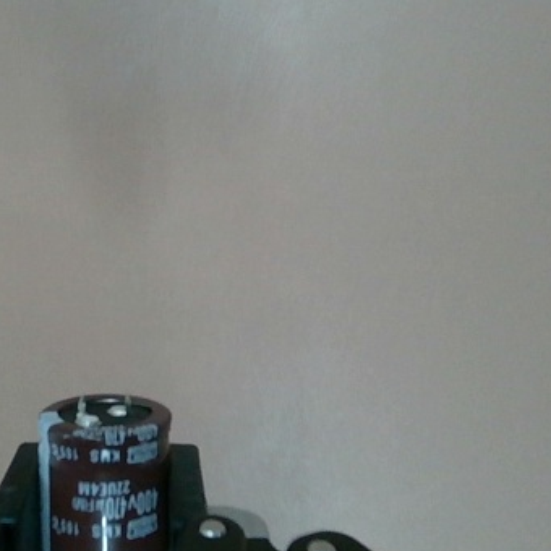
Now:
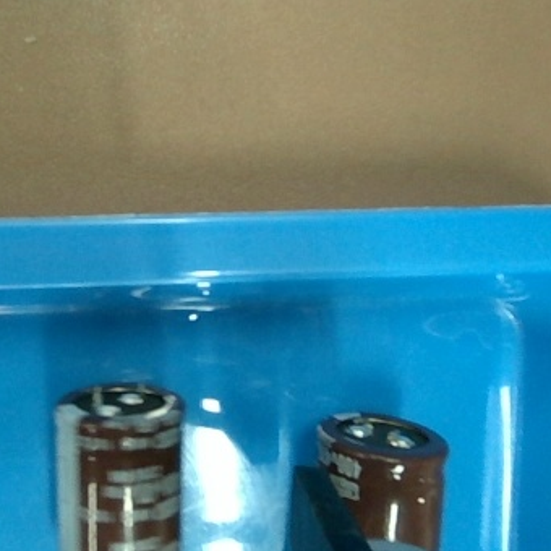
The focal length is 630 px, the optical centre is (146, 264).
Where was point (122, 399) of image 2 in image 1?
on the gripper
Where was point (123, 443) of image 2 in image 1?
moved
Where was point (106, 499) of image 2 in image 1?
moved
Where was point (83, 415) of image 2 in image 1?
moved
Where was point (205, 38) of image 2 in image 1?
hidden
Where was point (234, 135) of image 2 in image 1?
hidden
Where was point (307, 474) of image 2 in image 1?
on the gripper
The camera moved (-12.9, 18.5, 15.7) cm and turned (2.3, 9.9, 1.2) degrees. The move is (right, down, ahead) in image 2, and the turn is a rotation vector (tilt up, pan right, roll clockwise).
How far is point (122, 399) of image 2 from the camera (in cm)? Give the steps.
Same point in image 1: it moves with the camera, so can't triangulate
Estimated depth ≈ 14.5 cm
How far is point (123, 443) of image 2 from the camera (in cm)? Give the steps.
Same point in image 1: it moved, so can't triangulate
Estimated depth ≈ 13.2 cm
